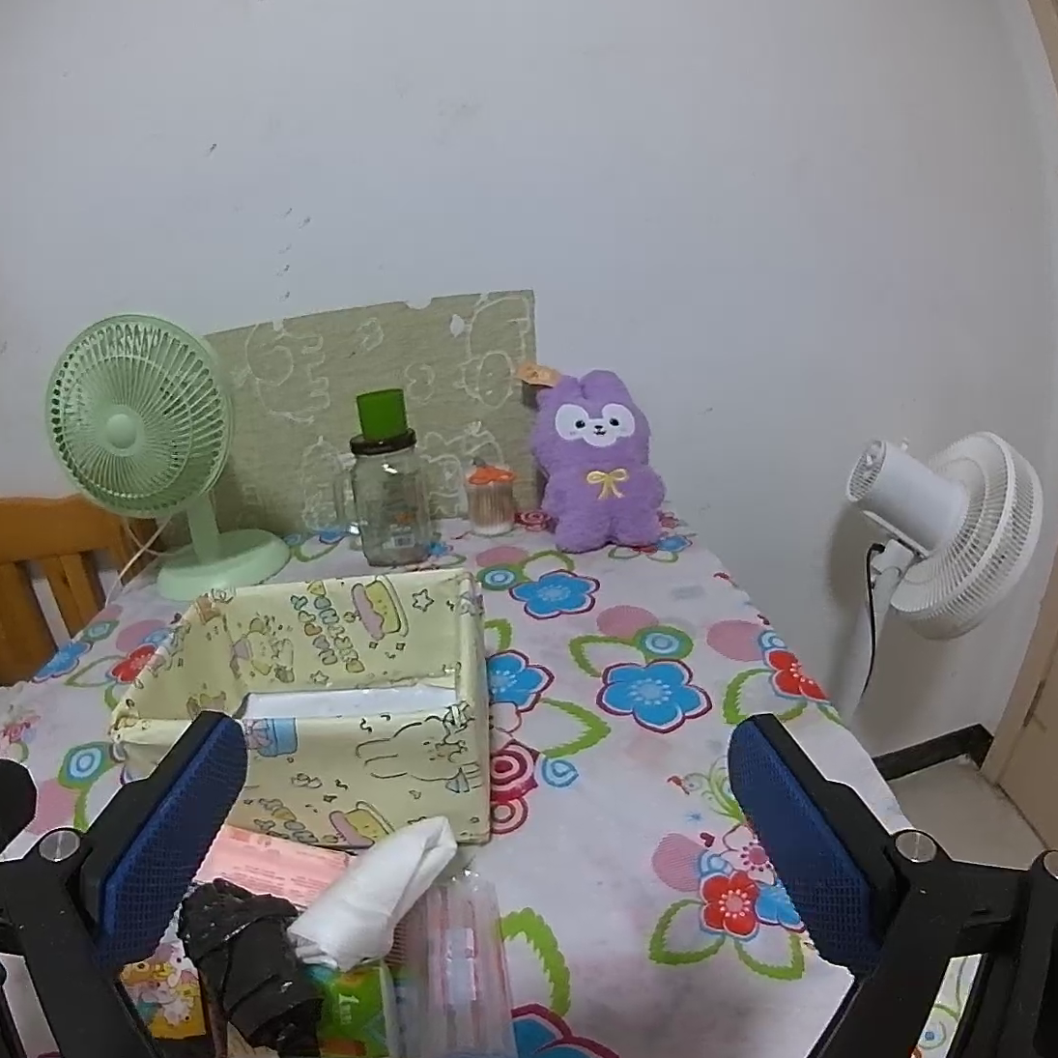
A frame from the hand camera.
Tell me if the purple plush rabbit at pixel [589, 440] is wider than 7.2 cm. True or false?

true

What's the camera depth reading for the white cloth at pixel [348, 928], in cm? Number only.

19.5

Estimate how far from the lens the white fan at pixel [965, 513] is. (in cm) Number only.

57.1

